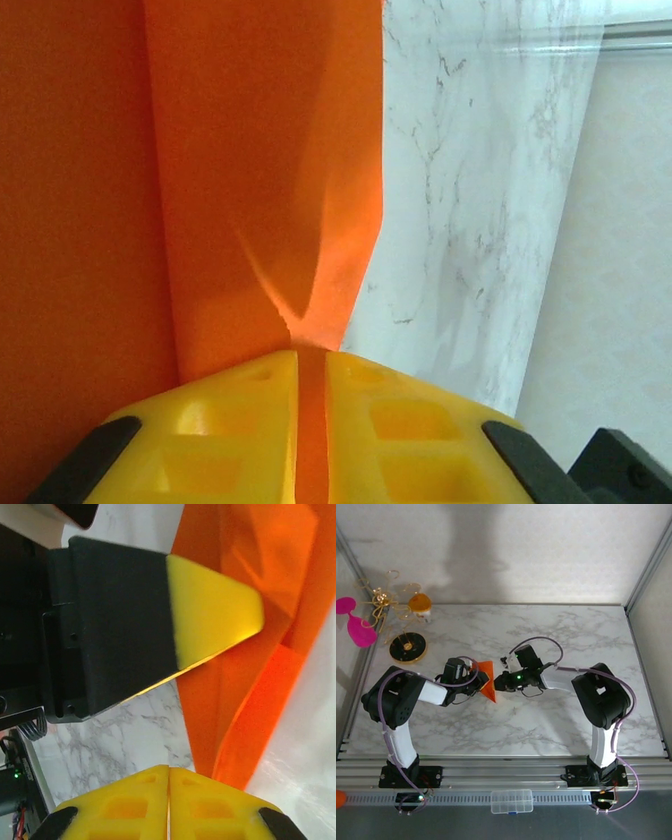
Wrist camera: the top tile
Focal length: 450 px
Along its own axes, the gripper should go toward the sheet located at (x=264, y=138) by 0.008 m left and 0.050 m up.
